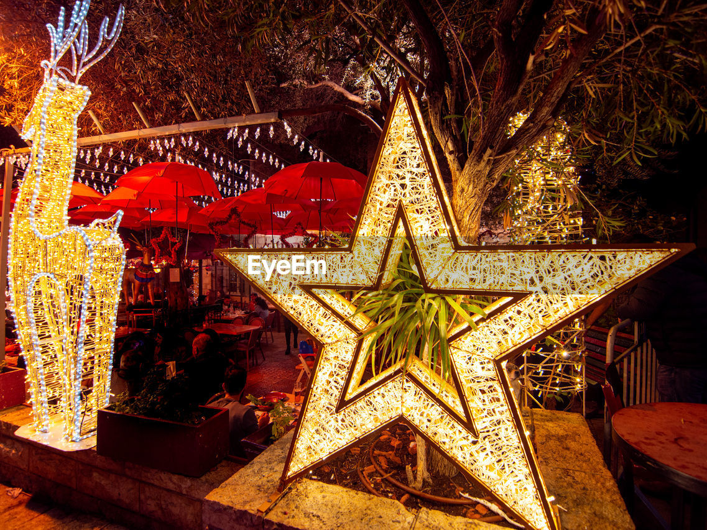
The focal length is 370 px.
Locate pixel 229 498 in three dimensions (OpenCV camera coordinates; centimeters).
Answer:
(-75, 141, 224)

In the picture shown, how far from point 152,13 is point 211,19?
1.77m

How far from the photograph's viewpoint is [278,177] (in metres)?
6.85

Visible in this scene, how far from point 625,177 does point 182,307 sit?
9101 millimetres

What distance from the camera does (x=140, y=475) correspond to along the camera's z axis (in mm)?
2919

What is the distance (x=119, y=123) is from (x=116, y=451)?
19.3 feet

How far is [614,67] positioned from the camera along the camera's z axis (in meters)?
2.61

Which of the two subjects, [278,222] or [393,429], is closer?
[393,429]

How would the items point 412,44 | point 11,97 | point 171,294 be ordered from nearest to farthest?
point 412,44, point 11,97, point 171,294

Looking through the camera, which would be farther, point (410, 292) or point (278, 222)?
point (278, 222)

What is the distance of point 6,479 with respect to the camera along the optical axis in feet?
12.9

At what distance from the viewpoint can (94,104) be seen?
20.3 ft

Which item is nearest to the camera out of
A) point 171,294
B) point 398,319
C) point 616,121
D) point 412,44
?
point 398,319

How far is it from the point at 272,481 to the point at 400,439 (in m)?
1.06

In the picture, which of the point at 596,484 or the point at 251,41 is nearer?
the point at 596,484

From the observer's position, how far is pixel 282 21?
2910 mm

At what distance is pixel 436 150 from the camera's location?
378 cm

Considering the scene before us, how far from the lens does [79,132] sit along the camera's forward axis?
23.4 ft

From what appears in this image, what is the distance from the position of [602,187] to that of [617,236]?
91 centimetres

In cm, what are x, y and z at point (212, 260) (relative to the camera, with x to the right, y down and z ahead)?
(-577, -18, 1519)

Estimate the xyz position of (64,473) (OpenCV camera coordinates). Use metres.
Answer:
(-2.67, 1.92, 3.40)

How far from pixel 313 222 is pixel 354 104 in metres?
3.41

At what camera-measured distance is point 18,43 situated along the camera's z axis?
16.3 feet
